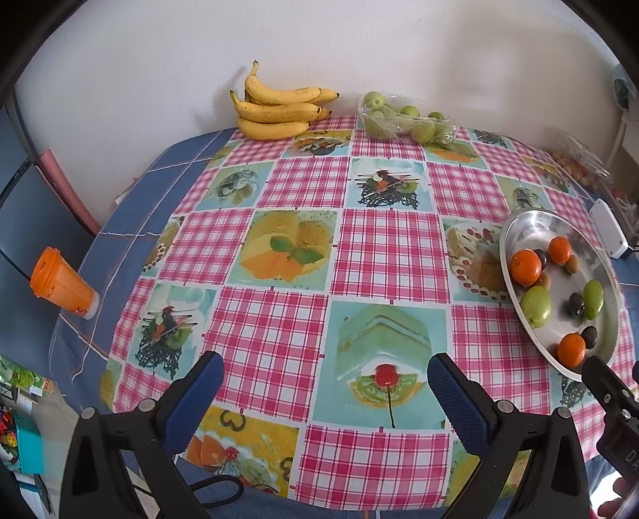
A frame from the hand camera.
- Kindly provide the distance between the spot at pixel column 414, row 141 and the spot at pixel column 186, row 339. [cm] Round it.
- Approx. 47 centimeters
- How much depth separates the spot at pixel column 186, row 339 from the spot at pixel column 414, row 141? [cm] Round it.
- Approx. 14 centimeters
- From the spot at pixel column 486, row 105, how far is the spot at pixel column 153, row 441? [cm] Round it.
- Approx. 68 centimeters
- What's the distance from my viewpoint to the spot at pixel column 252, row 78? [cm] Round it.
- Approx. 36 centimeters
